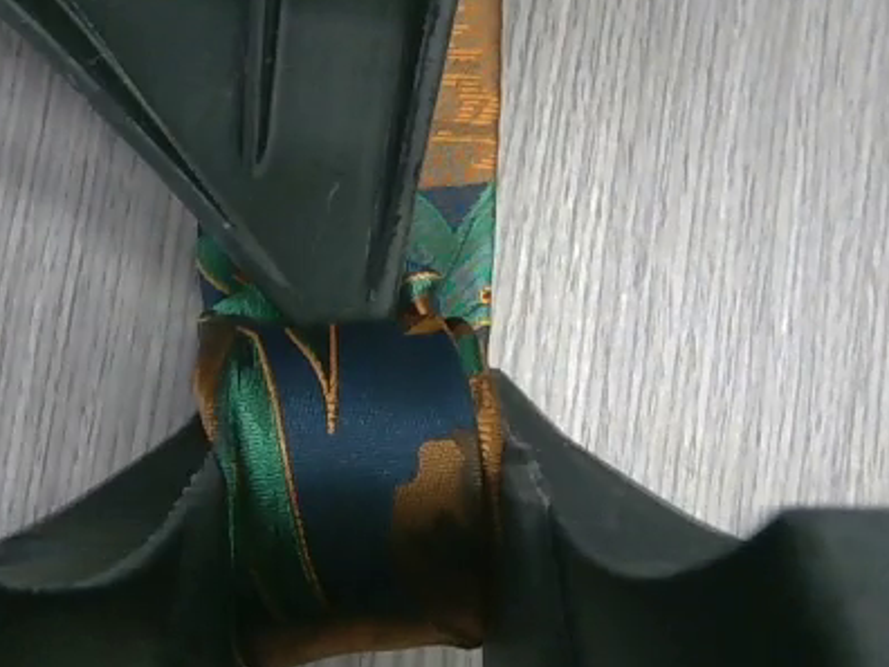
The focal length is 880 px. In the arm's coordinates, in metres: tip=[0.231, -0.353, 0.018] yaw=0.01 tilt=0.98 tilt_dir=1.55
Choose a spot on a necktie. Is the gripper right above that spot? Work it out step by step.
Necktie: pixel (355, 434)
Where the gripper would land: (375, 384)
Gap right in the image ≈ -0.004 m
Gap up in the image ≈ -0.005 m
Image right, in the arm's axes = (cos(yaw), sin(yaw)) = (cos(0.01), sin(0.01)) = (1.000, 0.010)
Image up, in the arm's axes = (-sin(yaw), cos(yaw)) = (-0.010, 1.000)
Move = gap right * image right + gap up * image up = -0.004 * (1.000, 0.010) + (-0.005) * (-0.010, 1.000) = (-0.004, -0.005) m
Target = tip + move = (0.231, -0.353) + (-0.004, -0.005) = (0.227, -0.358) m
Distance to move = sqrt((-0.004)^2 + (-0.005)^2) = 0.006 m
Lined up (within 0.02 m)? 0.006 < 0.02, so yes
